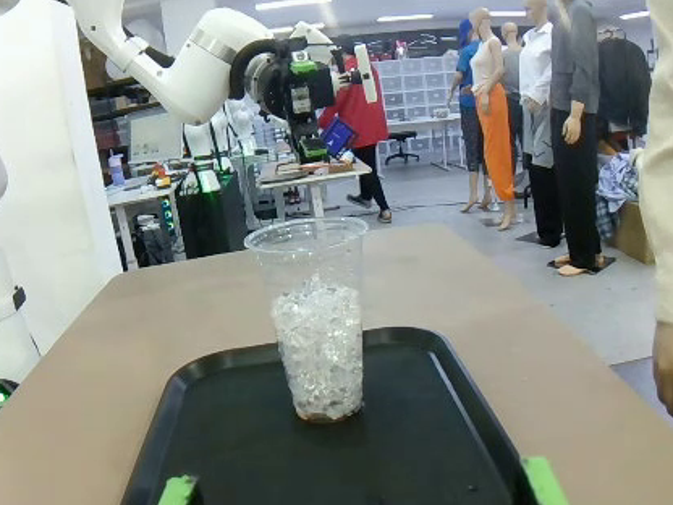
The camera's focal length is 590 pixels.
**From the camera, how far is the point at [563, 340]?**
The distance between the lens and the point at [563, 340] is 49.4 centimetres.

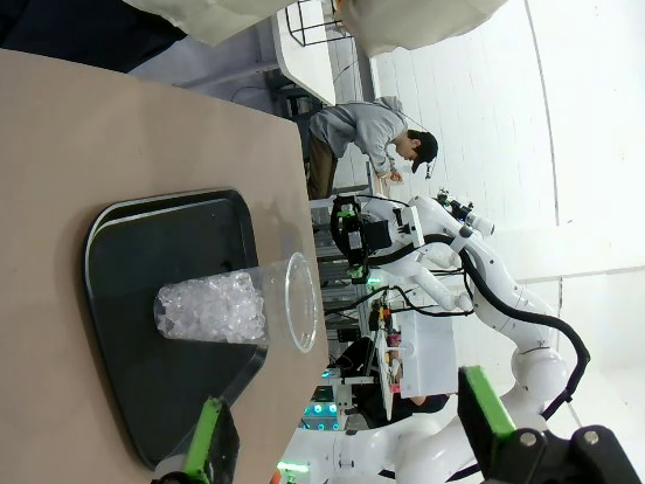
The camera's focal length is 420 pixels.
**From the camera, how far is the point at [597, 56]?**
The distance between the lens and the point at [597, 56] is 305.6 centimetres.

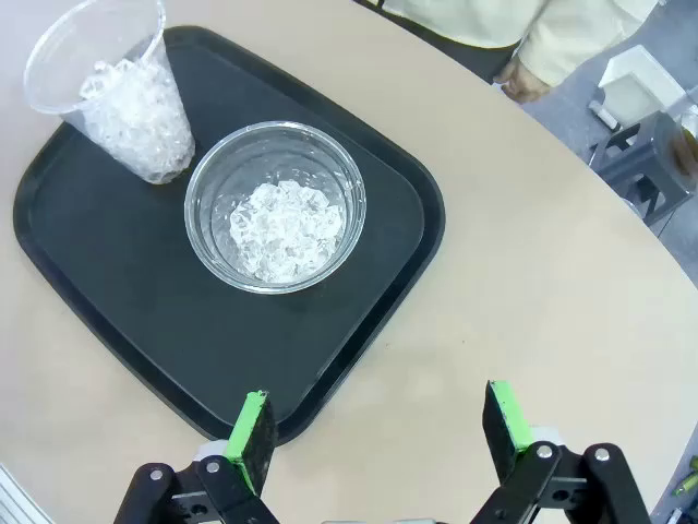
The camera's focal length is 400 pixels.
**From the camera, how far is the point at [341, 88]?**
The distance between the lens and the point at [341, 88] is 32.0 centimetres.

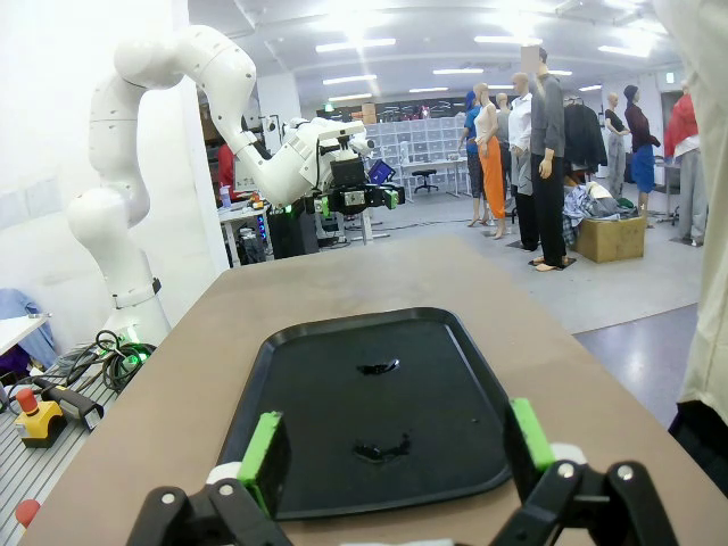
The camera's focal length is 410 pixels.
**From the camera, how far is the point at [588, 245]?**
The distance between the lens and the point at [588, 245] is 322.4 centimetres.

